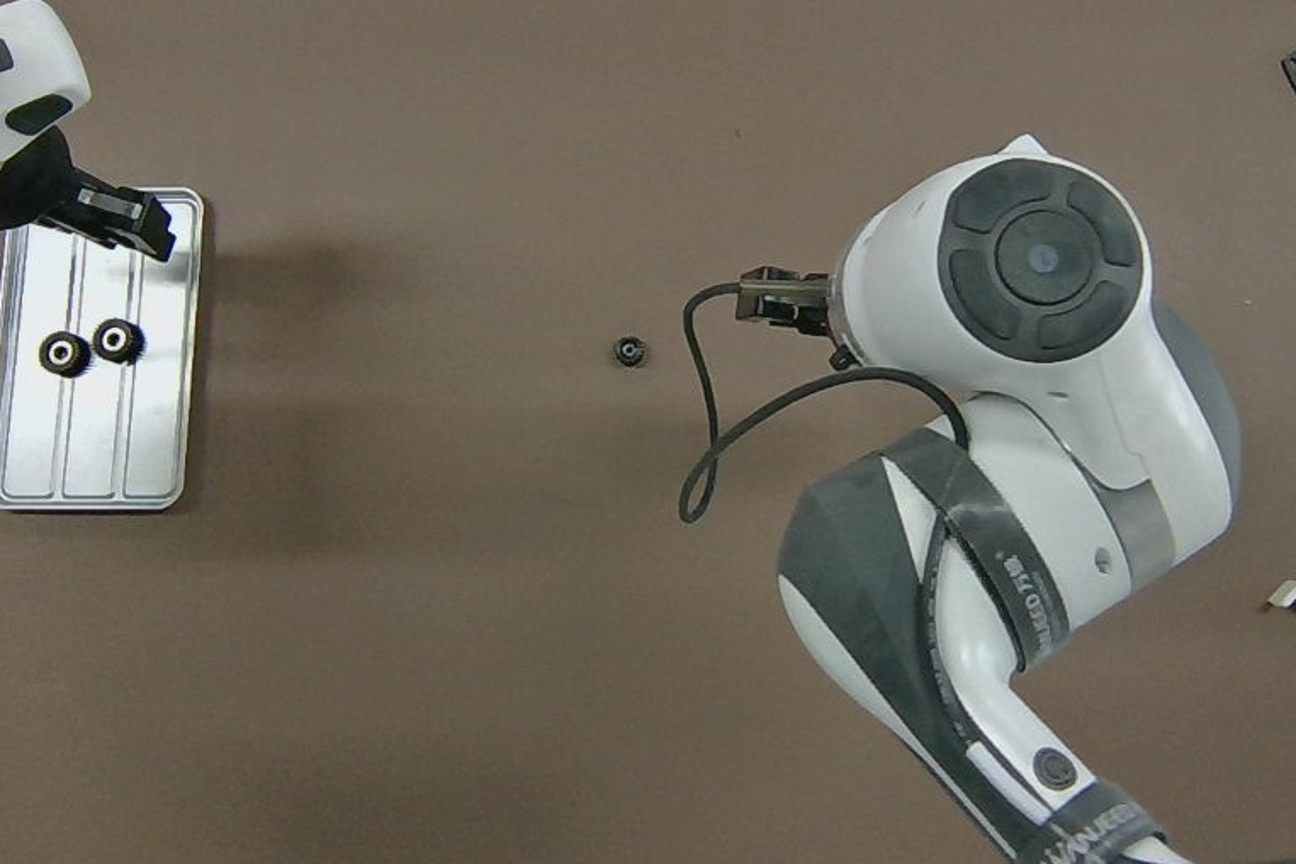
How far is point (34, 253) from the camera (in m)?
0.882
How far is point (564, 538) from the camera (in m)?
0.859
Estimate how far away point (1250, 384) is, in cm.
88.4
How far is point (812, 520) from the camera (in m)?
0.441
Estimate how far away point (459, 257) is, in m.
0.889
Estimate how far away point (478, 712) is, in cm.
84.6
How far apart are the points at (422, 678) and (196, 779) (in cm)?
16.8
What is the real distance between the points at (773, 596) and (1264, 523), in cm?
36.8
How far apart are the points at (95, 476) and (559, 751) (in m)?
0.394
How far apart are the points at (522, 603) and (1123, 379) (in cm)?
56.3
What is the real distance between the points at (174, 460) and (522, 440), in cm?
25.3
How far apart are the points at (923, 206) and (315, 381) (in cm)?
59.9
